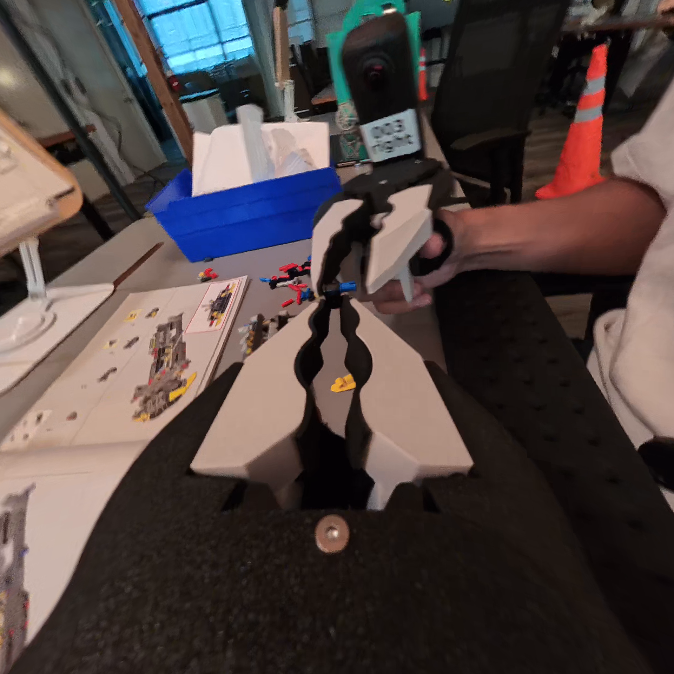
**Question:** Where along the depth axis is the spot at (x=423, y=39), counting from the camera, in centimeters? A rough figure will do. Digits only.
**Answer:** 439

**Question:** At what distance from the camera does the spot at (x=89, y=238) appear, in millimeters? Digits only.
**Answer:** 2773

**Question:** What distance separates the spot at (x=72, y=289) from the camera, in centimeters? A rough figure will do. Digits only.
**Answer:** 48

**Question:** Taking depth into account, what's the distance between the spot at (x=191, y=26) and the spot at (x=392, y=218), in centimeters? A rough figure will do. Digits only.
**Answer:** 750

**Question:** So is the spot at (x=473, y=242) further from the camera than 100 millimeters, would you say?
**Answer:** Yes.

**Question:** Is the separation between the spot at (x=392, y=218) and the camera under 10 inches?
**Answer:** Yes.

